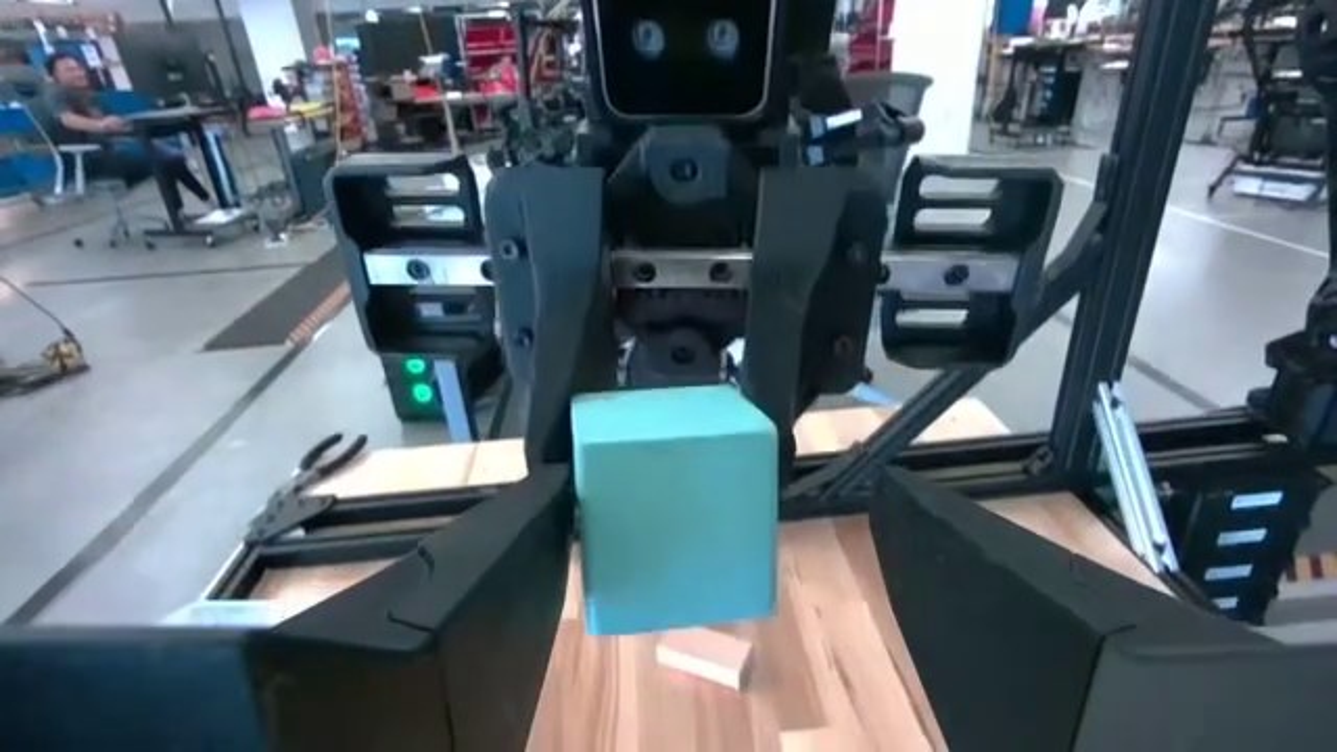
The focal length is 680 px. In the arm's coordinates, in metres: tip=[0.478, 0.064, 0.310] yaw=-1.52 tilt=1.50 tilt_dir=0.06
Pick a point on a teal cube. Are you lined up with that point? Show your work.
Teal cube: at (675, 445)
Where the gripper would land if lowered vertically: (737, 524)
Offset right in the picture ≈ -0.009 m
Offset up in the picture ≈ -0.002 m
Picture right, in the arm's axes = (cos(yaw), sin(yaw)) = (cos(-1.52), sin(-1.52)) = (0.051, -0.999)
Picture up, in the arm's axes = (-sin(yaw), cos(yaw)) = (0.999, 0.051)
Move = offset right × picture right + offset up × picture up = -0.009 × (0.051, -0.999) + (-0.002) × (0.999, 0.051) = (-0.002, 0.009) m
New position = tip + move = (0.478, 0.064) + (-0.002, 0.009) = (0.476, 0.073) m
Distance to move = √((-0.002)² + 0.009²) = 0.009 m
Lined up (within 0.02 m)? 0.009 < 0.02, so yes
